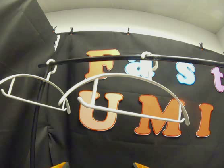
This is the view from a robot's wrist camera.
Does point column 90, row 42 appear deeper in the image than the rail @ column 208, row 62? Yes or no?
Yes

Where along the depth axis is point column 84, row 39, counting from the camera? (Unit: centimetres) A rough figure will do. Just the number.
110

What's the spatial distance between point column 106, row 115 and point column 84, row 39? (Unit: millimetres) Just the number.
778

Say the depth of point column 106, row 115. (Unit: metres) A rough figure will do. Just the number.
0.86

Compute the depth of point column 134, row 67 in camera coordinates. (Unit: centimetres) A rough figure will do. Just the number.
95

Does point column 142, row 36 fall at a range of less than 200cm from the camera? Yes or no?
Yes

